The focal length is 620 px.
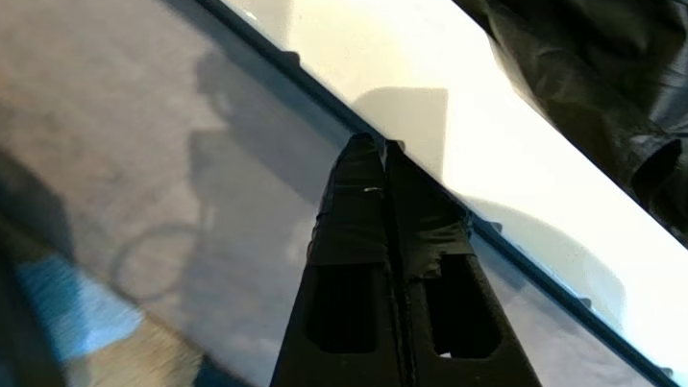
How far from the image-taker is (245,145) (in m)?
0.537

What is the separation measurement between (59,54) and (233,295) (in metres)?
0.252

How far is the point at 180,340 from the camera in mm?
554

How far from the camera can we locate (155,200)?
53.2cm

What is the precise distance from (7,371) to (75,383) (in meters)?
0.223

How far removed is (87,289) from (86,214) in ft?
0.222

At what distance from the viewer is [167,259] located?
53.9cm

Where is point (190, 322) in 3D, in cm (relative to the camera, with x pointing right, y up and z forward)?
(-13.9, -11.6, 55.1)

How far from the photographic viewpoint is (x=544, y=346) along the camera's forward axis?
1.919 feet

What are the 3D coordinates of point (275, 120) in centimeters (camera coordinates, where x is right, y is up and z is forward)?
(-6.1, 6.2, 53.2)

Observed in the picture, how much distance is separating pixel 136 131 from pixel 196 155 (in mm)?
54

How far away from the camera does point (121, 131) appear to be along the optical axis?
524mm

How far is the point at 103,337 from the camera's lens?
21.51 inches

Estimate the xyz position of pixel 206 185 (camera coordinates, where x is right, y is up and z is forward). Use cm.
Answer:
(-12.3, 0.6, 54.0)

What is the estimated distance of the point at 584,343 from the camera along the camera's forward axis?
0.591 meters

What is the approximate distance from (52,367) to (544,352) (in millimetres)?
435

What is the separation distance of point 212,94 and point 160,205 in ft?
0.346

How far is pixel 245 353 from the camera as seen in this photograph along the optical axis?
56.2cm
